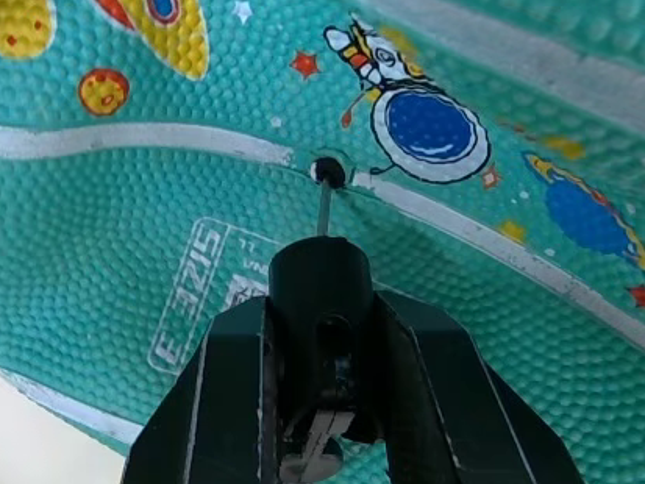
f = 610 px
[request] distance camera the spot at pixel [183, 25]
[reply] 114 millimetres
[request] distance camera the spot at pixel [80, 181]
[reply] 117 millimetres
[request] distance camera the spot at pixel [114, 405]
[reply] 113 millimetres
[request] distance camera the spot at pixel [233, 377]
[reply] 72 millimetres
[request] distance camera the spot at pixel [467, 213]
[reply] 119 millimetres
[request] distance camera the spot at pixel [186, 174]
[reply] 125 millimetres
